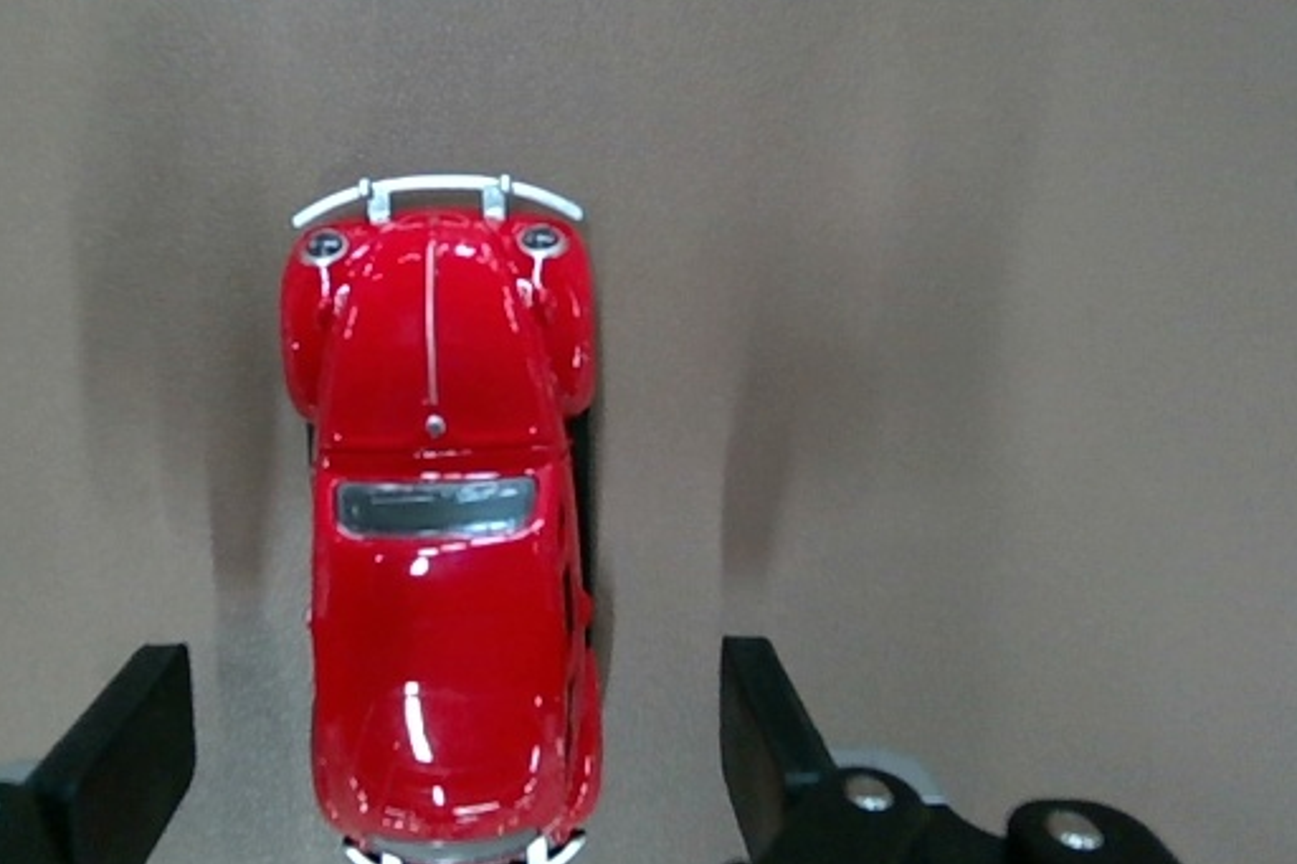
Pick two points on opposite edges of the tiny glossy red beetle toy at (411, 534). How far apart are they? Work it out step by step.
Actual size ≈ 3.8 cm
Edge pixels: (312, 539), (582, 527)
Size in pixels = √((582 - 312)² + (539 - 527)²) = 270 px
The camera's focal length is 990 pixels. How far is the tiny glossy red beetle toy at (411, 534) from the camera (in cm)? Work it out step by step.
Distance = focal length · actual size / size in pixels = 990 · 3.8 / 270 = 13.9 cm
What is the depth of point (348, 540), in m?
0.13
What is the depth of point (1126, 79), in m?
0.15
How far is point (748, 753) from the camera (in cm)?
13.0
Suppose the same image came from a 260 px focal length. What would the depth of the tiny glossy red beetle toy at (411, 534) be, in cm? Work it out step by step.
Distance = focal length · actual size / size in pixels = 260 · 3.8 / 270 = 3.7 cm
